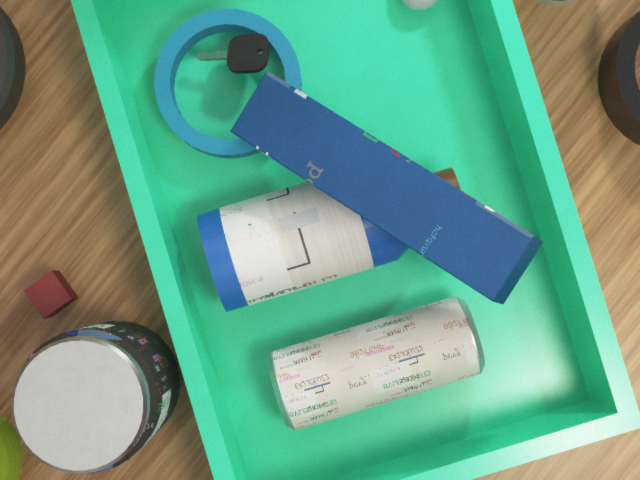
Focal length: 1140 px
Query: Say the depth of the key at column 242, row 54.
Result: about 74.8 cm
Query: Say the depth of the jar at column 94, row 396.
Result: about 64.0 cm
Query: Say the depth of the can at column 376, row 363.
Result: about 71.8 cm
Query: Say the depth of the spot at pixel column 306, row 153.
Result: about 68.4 cm
